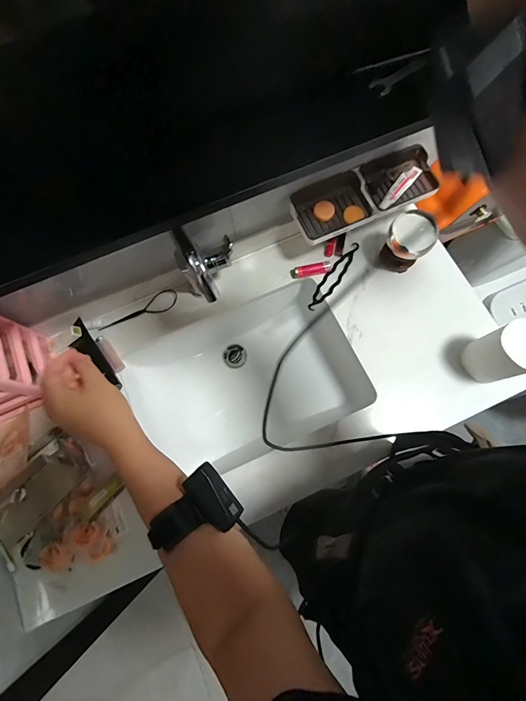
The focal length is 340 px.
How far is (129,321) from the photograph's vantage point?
0.701 meters

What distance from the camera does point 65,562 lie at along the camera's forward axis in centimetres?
56.9

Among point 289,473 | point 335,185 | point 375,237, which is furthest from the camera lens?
point 375,237

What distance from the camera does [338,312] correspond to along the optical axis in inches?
27.09

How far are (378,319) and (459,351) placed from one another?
0.553 ft

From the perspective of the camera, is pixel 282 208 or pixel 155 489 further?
pixel 282 208

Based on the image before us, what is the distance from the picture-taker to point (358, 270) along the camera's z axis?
707 millimetres

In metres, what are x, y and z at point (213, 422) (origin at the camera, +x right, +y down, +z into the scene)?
(-0.121, 0.175, 0.822)

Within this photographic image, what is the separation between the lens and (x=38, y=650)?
0.544m

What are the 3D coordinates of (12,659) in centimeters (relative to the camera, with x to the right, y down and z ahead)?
(-38.6, 47.5, 52.0)

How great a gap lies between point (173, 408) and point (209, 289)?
0.407m

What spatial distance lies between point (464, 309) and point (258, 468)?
51.5 cm

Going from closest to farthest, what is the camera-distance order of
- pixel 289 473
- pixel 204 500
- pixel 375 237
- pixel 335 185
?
pixel 204 500 → pixel 289 473 → pixel 335 185 → pixel 375 237

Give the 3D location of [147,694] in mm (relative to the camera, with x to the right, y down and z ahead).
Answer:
(-431, 1278, 1255)

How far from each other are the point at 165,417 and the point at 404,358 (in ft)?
1.722

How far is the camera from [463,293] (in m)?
0.693

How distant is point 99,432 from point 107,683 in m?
1.424

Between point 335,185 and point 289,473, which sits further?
point 335,185

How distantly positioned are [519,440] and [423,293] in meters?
1.085

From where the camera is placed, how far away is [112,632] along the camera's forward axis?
4.250 feet

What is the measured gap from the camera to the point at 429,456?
0.413 meters

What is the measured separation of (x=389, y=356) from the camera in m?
0.667

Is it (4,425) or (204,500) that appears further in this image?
(4,425)
